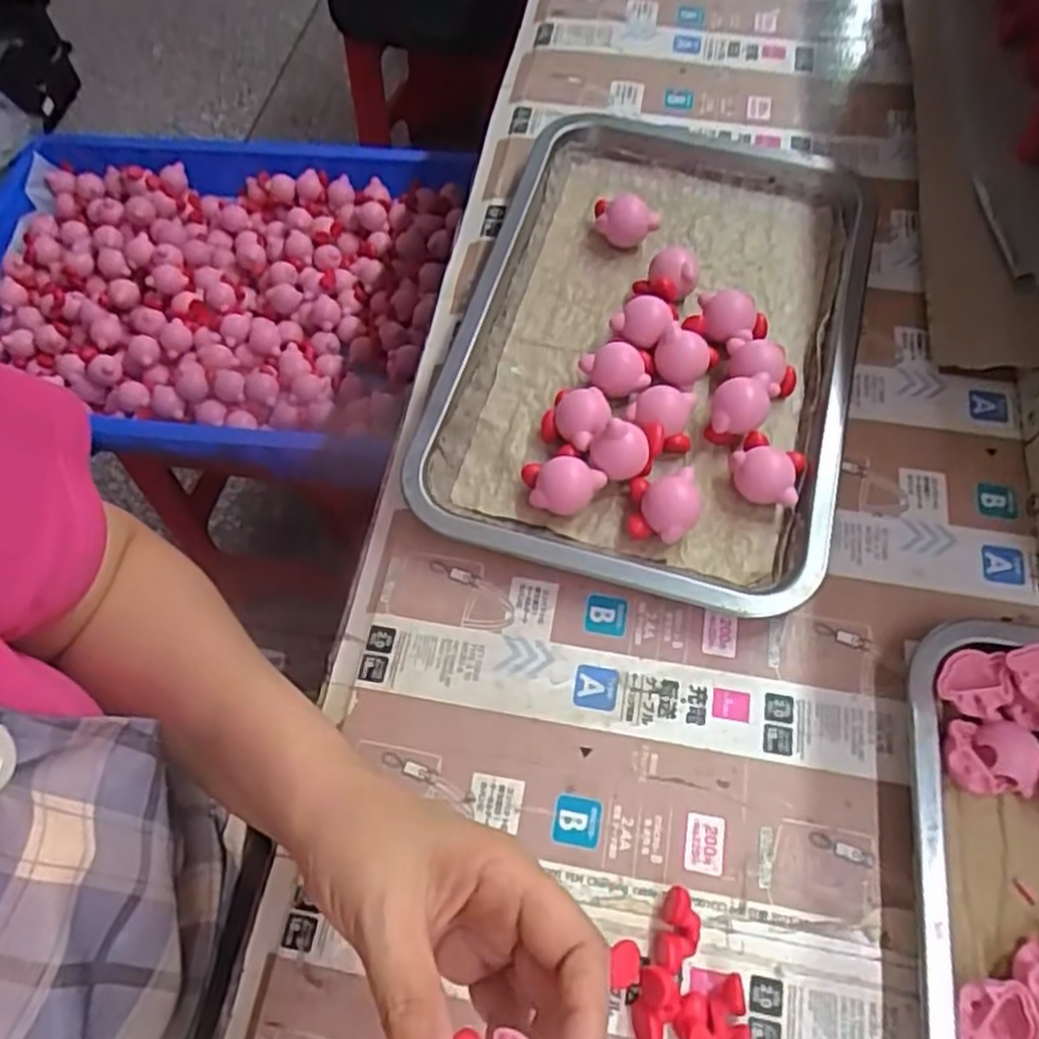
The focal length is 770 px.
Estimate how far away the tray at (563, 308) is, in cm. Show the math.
Opposite edges: (712, 140), (597, 580)
Real span ≈ 26.4 cm
Apparent span = √((712 - 597)² + (580 - 140)²) = 455 px
Depth = focal length × real span / apparent span = 770 × 26.4 / 455 = 44.7 cm
